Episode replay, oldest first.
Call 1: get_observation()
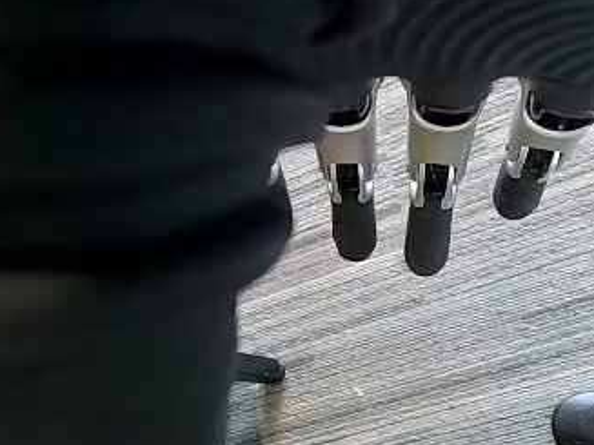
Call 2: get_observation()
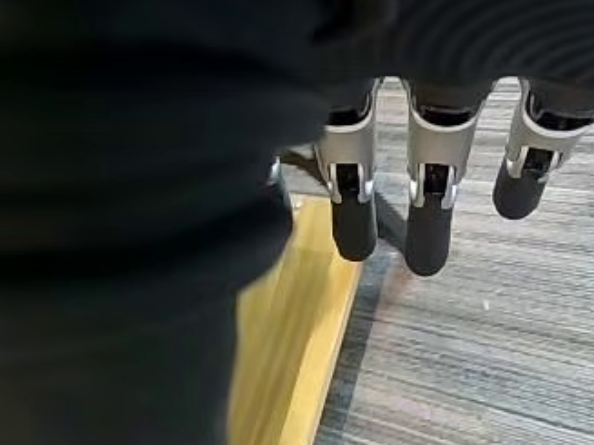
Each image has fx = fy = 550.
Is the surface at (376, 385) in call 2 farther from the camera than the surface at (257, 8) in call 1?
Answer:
yep
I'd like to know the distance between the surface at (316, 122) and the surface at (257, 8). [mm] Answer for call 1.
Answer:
19 millimeters
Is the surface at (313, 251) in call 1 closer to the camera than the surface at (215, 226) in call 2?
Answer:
nope
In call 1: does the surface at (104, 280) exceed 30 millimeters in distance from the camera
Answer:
yep
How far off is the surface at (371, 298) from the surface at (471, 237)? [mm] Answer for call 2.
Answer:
139 millimeters
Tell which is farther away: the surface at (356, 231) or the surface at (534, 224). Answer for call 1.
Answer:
the surface at (534, 224)
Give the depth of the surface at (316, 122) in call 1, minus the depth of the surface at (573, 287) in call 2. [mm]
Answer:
-464 millimeters
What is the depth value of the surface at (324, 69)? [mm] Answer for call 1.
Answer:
65 millimeters
